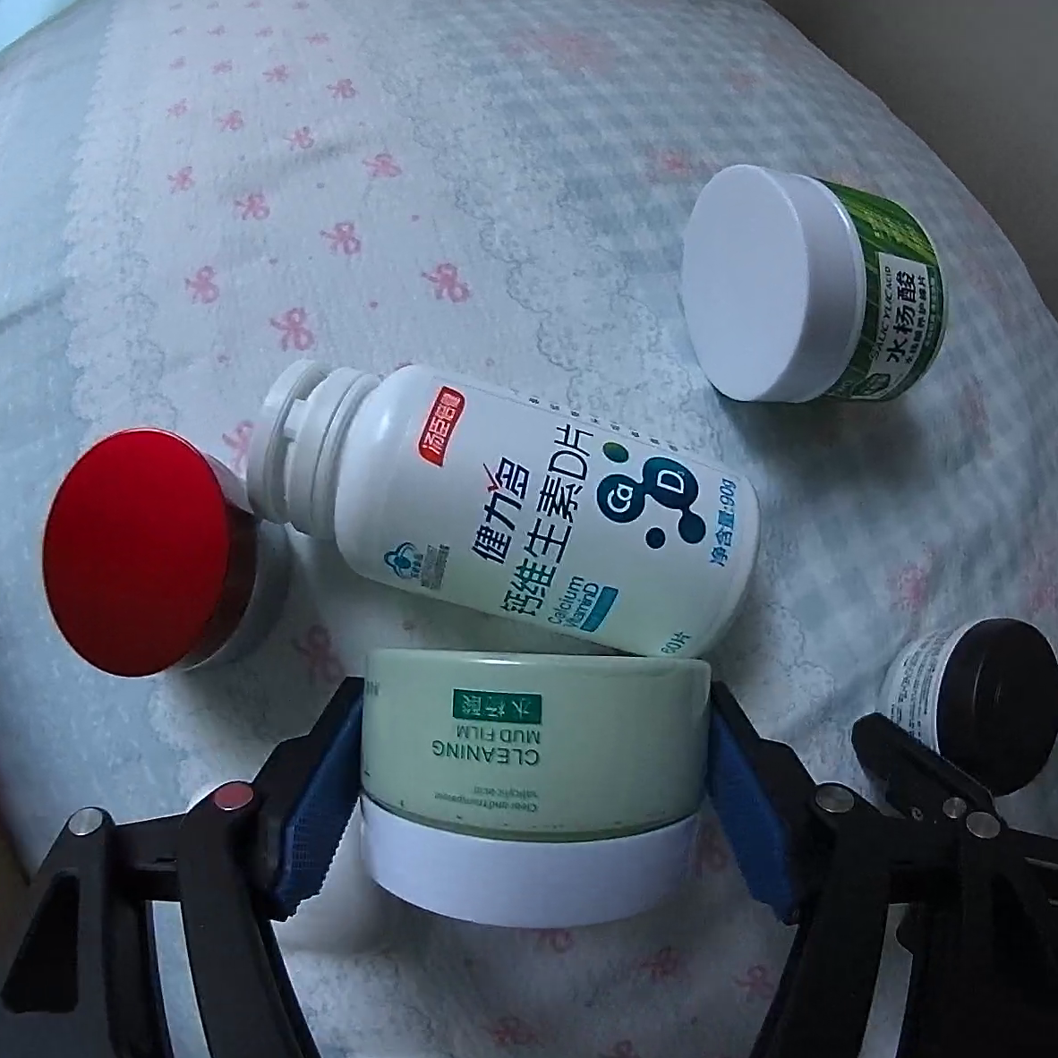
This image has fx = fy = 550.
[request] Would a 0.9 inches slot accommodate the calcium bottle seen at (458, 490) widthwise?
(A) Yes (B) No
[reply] B
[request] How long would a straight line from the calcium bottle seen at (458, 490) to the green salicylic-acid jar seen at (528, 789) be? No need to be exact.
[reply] 2 inches
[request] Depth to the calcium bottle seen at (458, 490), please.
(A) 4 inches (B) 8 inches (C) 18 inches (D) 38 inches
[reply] A
